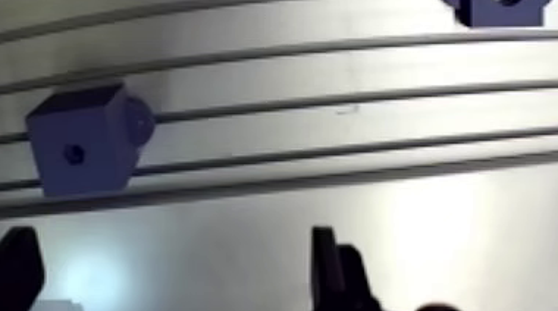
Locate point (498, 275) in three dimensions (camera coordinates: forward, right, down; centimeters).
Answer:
(57.9, 24.3, 13.1)

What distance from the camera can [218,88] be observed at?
50.3 cm

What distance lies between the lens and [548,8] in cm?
48.4

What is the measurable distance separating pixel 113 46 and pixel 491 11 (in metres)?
0.34

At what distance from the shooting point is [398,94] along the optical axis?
0.52m

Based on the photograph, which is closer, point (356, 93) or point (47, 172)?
point (47, 172)

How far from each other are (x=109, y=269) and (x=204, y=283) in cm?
10.0

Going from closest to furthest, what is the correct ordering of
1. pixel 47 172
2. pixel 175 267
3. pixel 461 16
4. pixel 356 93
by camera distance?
pixel 47 172 → pixel 461 16 → pixel 356 93 → pixel 175 267

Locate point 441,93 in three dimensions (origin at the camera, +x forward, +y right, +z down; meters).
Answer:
(0.517, 0.154, -0.060)

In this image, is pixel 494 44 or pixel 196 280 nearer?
pixel 494 44

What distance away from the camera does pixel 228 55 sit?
0.50 meters

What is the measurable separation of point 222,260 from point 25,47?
28.2cm

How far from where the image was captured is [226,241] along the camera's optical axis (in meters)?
0.55

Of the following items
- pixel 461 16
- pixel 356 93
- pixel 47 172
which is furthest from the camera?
pixel 356 93

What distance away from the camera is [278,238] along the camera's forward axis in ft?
1.79

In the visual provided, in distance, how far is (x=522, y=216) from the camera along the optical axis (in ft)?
1.81

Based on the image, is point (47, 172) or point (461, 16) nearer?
point (47, 172)

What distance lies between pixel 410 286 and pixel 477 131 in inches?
7.04

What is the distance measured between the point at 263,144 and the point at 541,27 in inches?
11.10

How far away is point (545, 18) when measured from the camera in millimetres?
488

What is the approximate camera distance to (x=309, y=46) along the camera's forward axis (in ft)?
1.64

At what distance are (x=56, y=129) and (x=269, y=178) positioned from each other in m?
0.20

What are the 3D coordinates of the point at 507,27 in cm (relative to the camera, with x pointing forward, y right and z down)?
(46.5, 20.4, -11.6)
